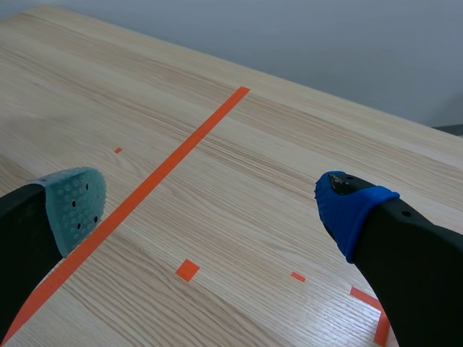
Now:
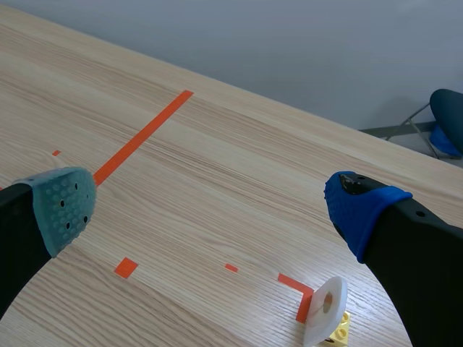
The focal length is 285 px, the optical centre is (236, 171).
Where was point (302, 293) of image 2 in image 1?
[379, 312]
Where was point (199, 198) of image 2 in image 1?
[260, 199]
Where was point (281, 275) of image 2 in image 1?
[353, 288]
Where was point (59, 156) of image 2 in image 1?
[121, 154]
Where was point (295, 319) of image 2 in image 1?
[373, 341]
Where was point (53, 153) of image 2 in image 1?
[115, 151]
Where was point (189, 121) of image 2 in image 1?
[246, 118]
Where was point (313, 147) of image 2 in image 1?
[383, 146]
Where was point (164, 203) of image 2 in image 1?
[224, 204]
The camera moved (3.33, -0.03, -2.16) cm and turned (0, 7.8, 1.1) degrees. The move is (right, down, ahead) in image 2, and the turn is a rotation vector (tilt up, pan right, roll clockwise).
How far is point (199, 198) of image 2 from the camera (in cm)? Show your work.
Same point in image 1: (260, 199)
Lens distortion: small
Without the rotation = (260, 199) rotated by (0, -7.8, -1.1) degrees = (222, 199)
Parallax in x = 222 − 199 = 23 px
Pixels from centre = 222 − 236 = -14 px
Depth = (focal length × move right − pixels from centre × move ahead) / parallax = (285 × 3.33 − (-14) × (-2.16)) / 23 = (949.05 − 30.24) / 23 = 918.81 / 23 = 39.9 cm
